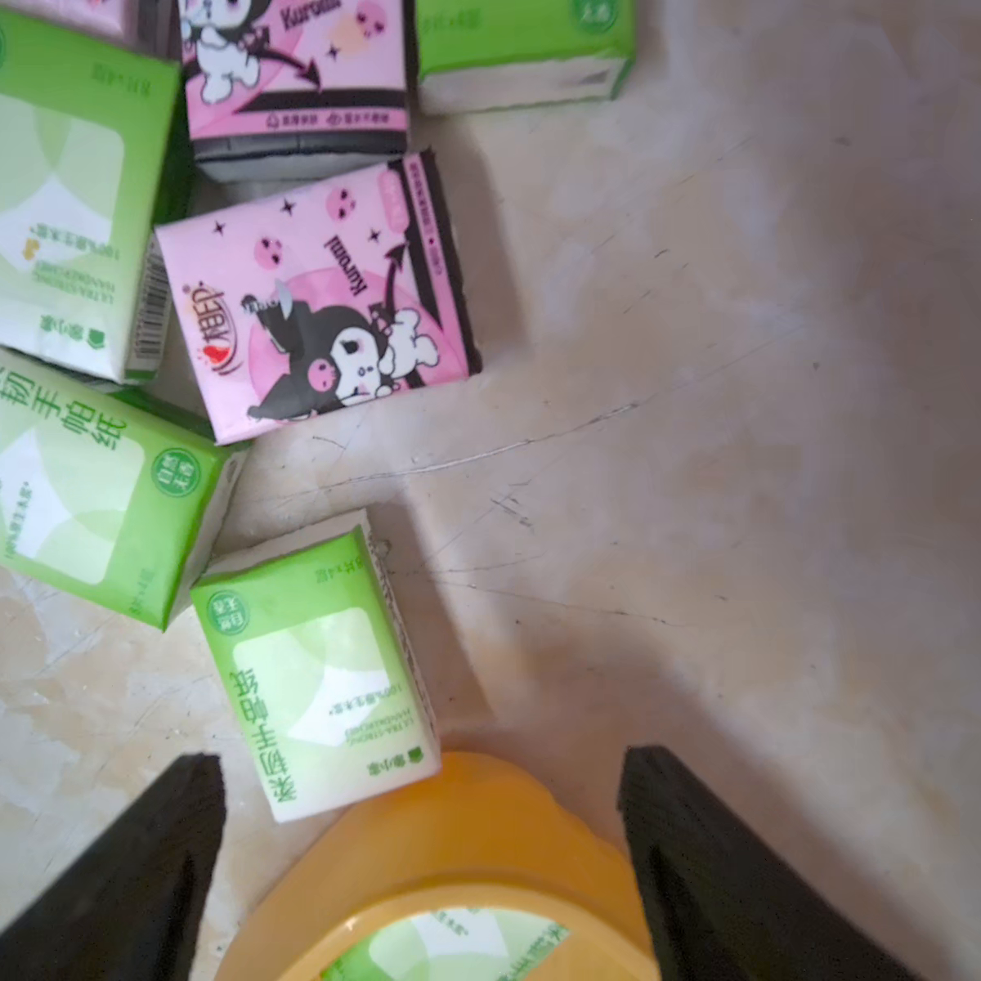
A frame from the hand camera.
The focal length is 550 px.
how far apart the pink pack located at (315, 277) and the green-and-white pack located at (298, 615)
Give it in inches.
3.3
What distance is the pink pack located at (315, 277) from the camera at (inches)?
5.4
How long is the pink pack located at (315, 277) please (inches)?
2.8
